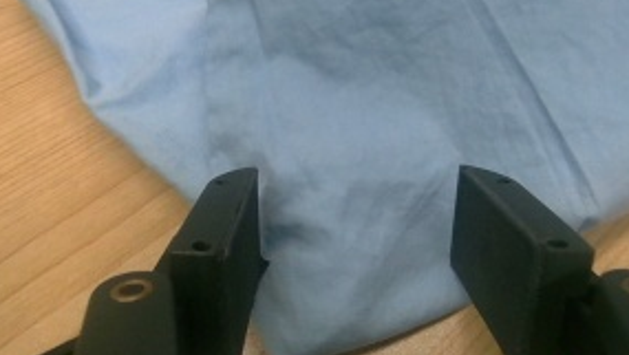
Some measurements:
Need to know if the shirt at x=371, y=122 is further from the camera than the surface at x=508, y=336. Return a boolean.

true

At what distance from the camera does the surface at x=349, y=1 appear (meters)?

About 0.131 meters.

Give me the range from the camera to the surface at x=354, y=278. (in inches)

About 3.6 inches.

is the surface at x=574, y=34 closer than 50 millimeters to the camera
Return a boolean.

false

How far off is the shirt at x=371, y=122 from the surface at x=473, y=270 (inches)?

It comes to 1.6 inches.

